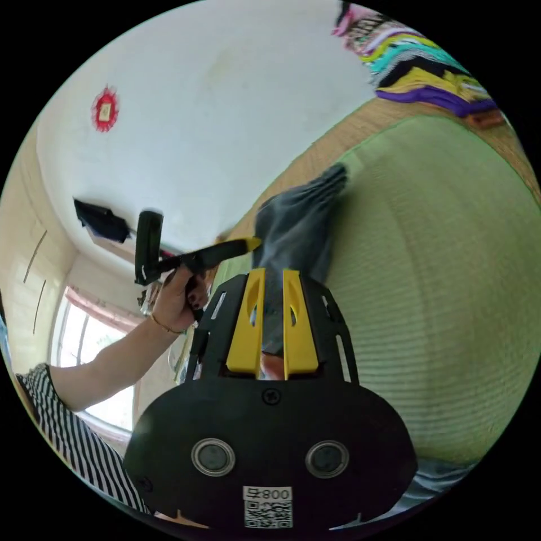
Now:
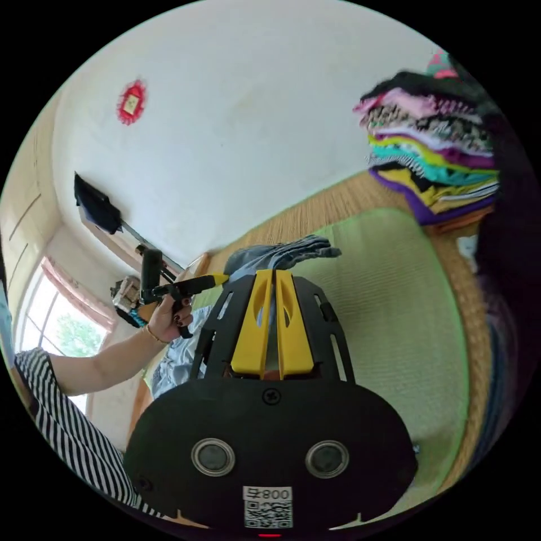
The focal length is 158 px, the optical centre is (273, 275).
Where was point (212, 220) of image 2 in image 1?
[216, 197]
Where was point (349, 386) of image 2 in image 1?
on the gripper
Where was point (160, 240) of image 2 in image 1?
[169, 236]
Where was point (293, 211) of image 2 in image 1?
[303, 159]
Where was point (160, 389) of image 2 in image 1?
hidden
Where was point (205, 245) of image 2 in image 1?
[215, 228]
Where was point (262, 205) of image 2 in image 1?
[266, 165]
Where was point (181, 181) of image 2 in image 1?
[173, 166]
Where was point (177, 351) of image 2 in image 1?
hidden
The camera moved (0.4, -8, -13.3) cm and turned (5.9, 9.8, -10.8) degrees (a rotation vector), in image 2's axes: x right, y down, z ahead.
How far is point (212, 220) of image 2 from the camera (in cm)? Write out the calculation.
Match in image 1: (216, 197)
Lens distortion: too large to triangulate
Estimated depth: about 94.9 cm
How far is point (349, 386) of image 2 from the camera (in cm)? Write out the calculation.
Match in image 1: it moves with the camera, so can't triangulate
Estimated depth: about 4.6 cm
